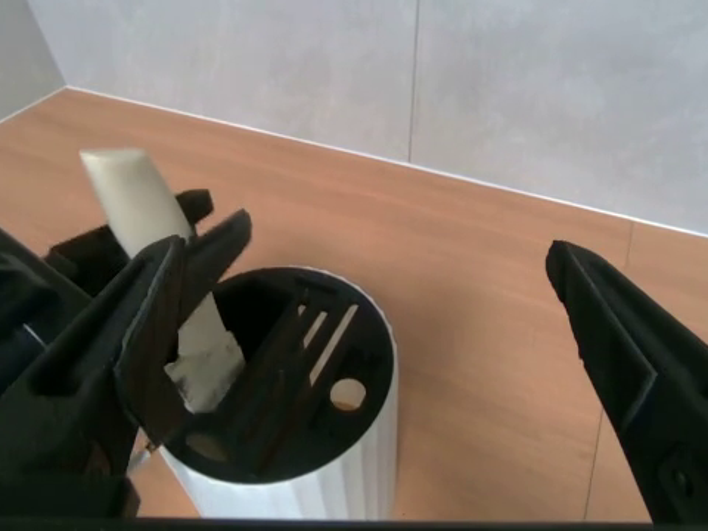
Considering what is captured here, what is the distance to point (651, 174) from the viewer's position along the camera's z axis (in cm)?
63.1

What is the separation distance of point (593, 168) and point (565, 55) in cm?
15.9

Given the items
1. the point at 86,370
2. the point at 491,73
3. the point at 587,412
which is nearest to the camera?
the point at 86,370

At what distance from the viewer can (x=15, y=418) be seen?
0.066 metres

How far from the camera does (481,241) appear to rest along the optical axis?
64.2cm

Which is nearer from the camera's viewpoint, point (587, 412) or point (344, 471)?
point (344, 471)

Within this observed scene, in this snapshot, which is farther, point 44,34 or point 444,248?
point 44,34

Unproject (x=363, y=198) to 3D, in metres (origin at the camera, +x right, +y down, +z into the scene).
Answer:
(0.013, -0.102, 0.730)

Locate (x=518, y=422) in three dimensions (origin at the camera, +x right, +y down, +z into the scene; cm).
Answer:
(15.6, 14.9, 46.5)

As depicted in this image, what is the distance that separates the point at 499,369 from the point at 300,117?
1.732ft

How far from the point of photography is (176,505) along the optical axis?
408 mm

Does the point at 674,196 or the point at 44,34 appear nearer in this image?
the point at 674,196

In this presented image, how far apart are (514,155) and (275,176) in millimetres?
367

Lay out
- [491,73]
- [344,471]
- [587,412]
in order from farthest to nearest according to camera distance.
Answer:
[491,73] > [587,412] > [344,471]

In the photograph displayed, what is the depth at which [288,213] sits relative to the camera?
0.708 meters

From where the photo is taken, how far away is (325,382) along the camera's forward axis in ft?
0.876

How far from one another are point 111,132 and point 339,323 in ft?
2.698

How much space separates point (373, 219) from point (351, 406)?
0.458m

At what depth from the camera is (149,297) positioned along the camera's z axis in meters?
0.093

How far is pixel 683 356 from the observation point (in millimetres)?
84

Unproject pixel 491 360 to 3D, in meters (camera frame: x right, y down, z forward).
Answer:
(0.145, 0.100, 0.515)

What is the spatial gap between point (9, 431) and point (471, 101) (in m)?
0.682

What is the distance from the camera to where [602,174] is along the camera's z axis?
2.154ft
